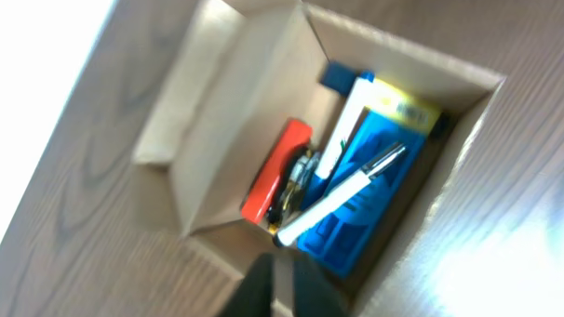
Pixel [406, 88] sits 9.9 inches from the camera.
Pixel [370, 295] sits 7.7 inches from the camera.
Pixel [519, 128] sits 9.8 inches from the camera.
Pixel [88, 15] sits 15.6 inches from the camera.
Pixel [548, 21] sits 9.8 inches from the camera.
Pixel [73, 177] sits 15.9 inches from the camera.
